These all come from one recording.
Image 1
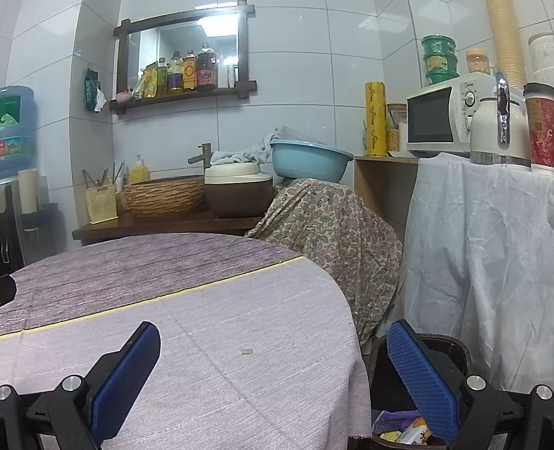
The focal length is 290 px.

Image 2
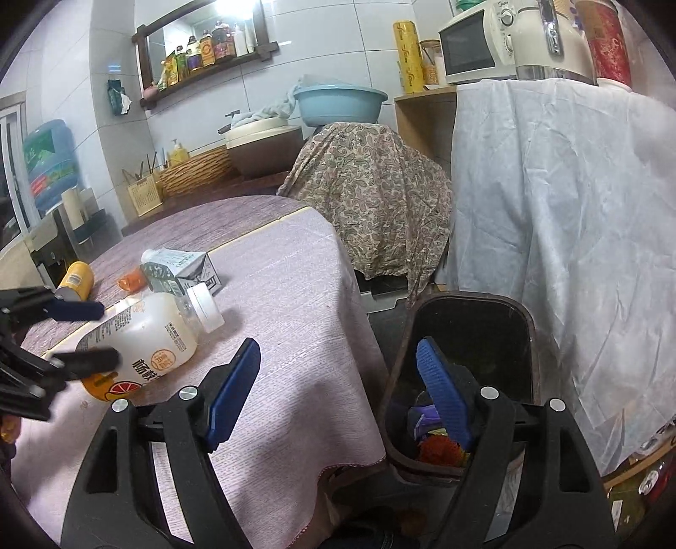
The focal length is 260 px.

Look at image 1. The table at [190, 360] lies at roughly 10.9 in from the camera.
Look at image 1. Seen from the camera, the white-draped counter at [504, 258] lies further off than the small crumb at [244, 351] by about 4.6 in.
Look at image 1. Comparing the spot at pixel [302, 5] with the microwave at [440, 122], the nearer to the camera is the microwave at [440, 122].
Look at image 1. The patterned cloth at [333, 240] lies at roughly 39.0 in from the camera.
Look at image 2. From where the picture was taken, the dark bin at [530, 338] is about 11.7 in away.
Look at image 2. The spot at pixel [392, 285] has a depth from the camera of 42.7 in.
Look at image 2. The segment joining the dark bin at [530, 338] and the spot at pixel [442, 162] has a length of 38.8 in.
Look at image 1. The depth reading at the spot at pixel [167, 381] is 9.5 in.
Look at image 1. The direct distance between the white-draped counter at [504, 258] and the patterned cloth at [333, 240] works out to 24.6 in.
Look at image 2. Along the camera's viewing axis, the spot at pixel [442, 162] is 41.5 in out.
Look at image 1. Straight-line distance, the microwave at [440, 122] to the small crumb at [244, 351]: 35.3 in.
